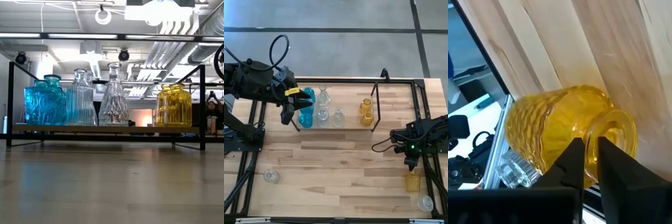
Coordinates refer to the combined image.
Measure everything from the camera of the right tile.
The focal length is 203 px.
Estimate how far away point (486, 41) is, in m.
0.258
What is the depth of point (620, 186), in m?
0.061
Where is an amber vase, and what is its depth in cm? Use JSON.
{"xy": [553, 131], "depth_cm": 12.0}
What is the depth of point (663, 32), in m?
0.103
